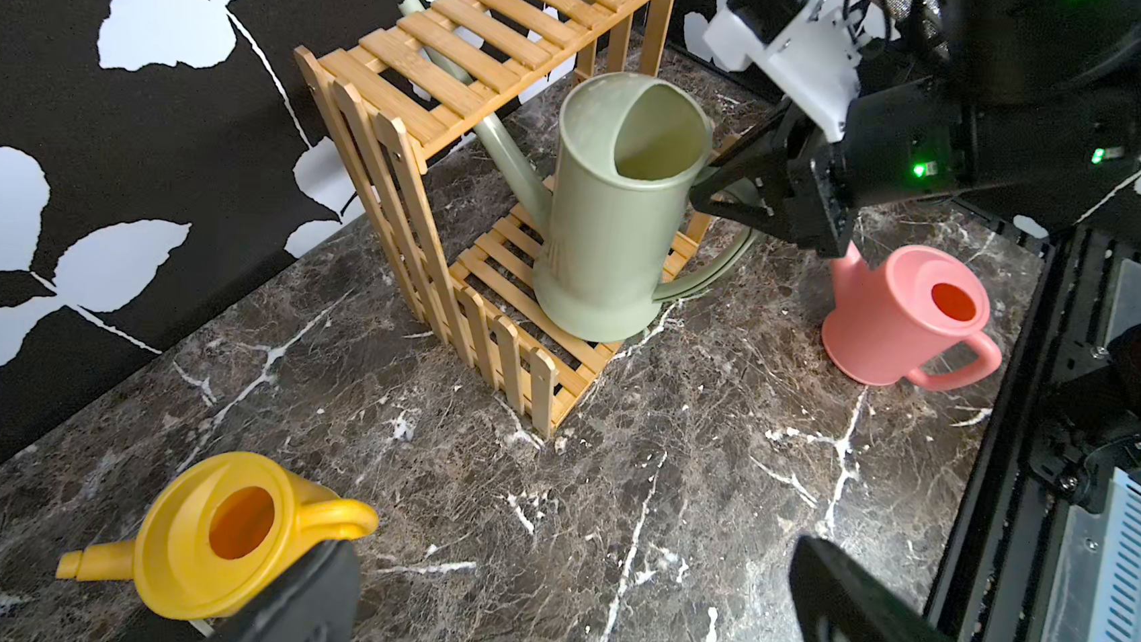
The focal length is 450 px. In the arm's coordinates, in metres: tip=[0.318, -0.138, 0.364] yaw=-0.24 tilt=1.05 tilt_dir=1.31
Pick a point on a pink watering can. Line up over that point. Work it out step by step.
Pink watering can: at (912, 307)
Going straight down, the gripper lands at: (557, 602)
Gap right in the image ≈ 0.322 m
Gap up in the image ≈ 0.212 m
Image right, in the arm's axes = (cos(yaw), sin(yaw)) = (cos(-0.24), sin(-0.24)) = (0.971, -0.238)
Image up, in the arm's axes = (-sin(yaw), cos(yaw)) = (0.238, 0.971)
Move = gap right × image right + gap up × image up = 0.322 × (0.971, -0.238) + 0.212 × (0.238, 0.971) = (0.363, 0.129) m
New position = tip + move = (0.318, -0.138) + (0.363, 0.129) = (0.681, -0.009) m
Length of the move = √(0.363² + 0.129²) = 0.385 m
Lined up already (within 0.02 m)? 0.385 ≥ 0.02, so no
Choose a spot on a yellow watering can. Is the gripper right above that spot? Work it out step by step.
Yellow watering can: at (236, 517)
Going straight down, the gripper lands at: (557, 602)
Gap right in the image ≈ -0.223 m
Gap up in the image ≈ 0.044 m
Image right, in the arm's axes = (cos(yaw), sin(yaw)) = (cos(-0.24), sin(-0.24)) = (0.971, -0.238)
Image up, in the arm's axes = (-sin(yaw), cos(yaw)) = (0.238, 0.971)
Move = gap right × image right + gap up × image up = -0.223 × (0.971, -0.238) + 0.044 × (0.238, 0.971) = (-0.206, 0.096) m
New position = tip + move = (0.318, -0.138) + (-0.206, 0.096) = (0.112, -0.042) m
Length of the move = √((-0.206)² + 0.096²) = 0.227 m
Lined up (within 0.02 m)? 0.227 ≥ 0.02, so no
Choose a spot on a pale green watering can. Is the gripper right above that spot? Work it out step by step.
Pale green watering can: at (634, 148)
Going straight down, the gripper lands at: (557, 602)
Gap right in the image ≈ 0.058 m
Gap up in the image ≈ 0.296 m
Image right, in the arm's axes = (cos(yaw), sin(yaw)) = (cos(-0.24), sin(-0.24)) = (0.971, -0.238)
Image up, in the arm's axes = (-sin(yaw), cos(yaw)) = (0.238, 0.971)
Move = gap right × image right + gap up × image up = 0.058 × (0.971, -0.238) + 0.296 × (0.238, 0.971) = (0.127, 0.274) m
New position = tip + move = (0.318, -0.138) + (0.127, 0.274) = (0.445, 0.136) m
Length of the move = √(0.127² + 0.274²) = 0.302 m
Lined up (within 0.02 m)? 0.302 ≥ 0.02, so no
